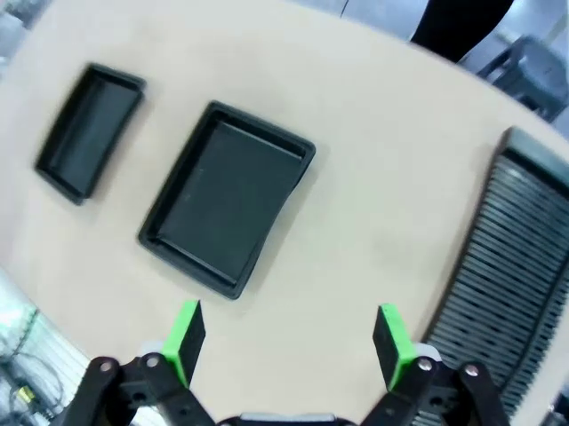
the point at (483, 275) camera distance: 30 cm
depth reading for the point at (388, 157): 35 cm
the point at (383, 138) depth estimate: 35 cm
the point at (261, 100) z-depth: 37 cm
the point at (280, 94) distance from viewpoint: 37 cm
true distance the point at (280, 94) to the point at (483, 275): 32 cm
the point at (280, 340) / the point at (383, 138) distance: 26 cm
